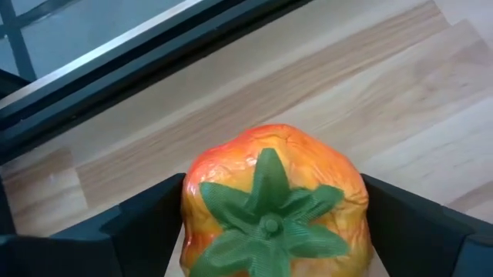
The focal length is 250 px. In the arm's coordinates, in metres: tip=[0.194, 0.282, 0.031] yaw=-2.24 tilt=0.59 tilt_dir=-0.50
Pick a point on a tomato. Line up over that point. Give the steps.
Tomato: pixel (274, 201)
Where the gripper would land: (271, 184)
Gap right in the image: about 0.001 m
Gap up in the image: about -0.007 m
Image right, in the arm's axes = (cos(yaw), sin(yaw)) = (cos(-2.24), sin(-2.24)) = (-0.620, -0.784)
Image up, in the arm's axes = (-sin(yaw), cos(yaw)) = (0.784, -0.620)
Move = gap right * image right + gap up * image up = 0.001 * (-0.620, -0.784) + (-0.007) * (0.784, -0.620) = (-0.006, 0.004) m
Goal = tip + move = (0.194, 0.282) + (-0.006, 0.004) = (0.188, 0.286) m
Length of the move = sqrt((-0.006)^2 + 0.004^2) = 0.007 m
Lined up to begin with (within 0.02 m)? 0.007 < 0.02, so yes
